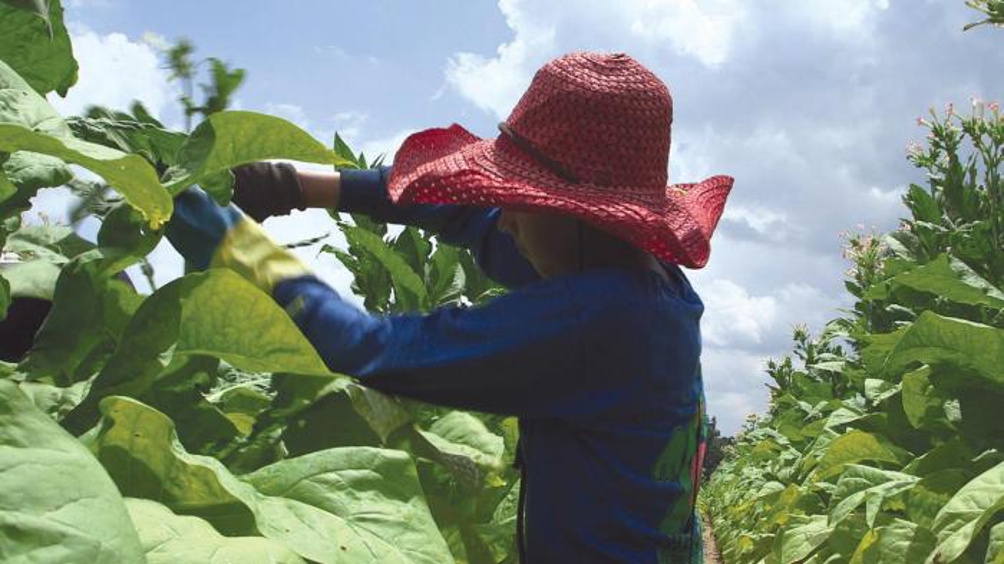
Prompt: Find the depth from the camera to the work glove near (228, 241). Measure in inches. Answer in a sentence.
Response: The distance between the lens and the work glove near (228, 241) is 67.1 in.

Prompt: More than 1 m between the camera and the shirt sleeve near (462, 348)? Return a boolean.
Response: True

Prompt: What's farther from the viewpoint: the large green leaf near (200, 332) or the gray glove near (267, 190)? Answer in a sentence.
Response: As for the large green leaf near (200, 332) and the gray glove near (267, 190), the farther away is the gray glove.

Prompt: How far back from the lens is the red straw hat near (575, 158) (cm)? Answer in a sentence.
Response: From the lens, the red straw hat near (575, 158) is about 197.3 cm away.

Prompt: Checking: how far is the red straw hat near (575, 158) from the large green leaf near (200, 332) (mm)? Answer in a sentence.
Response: From the red straw hat near (575, 158) to the large green leaf near (200, 332) it is 614 mm.

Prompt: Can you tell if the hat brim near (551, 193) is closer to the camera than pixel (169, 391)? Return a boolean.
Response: False

